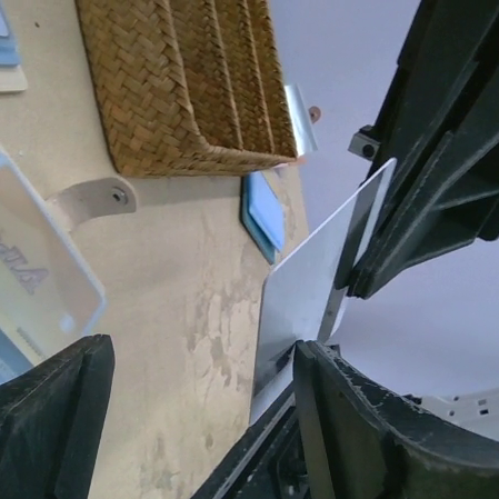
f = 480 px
With +z pointing forward from the camera, does the small blue card at <262, 211> have the greater z coordinate compared with the pale card at <310, 283>? yes
If a photographer sorted just the pale card at <310, 283> and the small blue card at <262, 211> into near and far layers, would the small blue card at <262, 211> go in the background or the foreground? the background
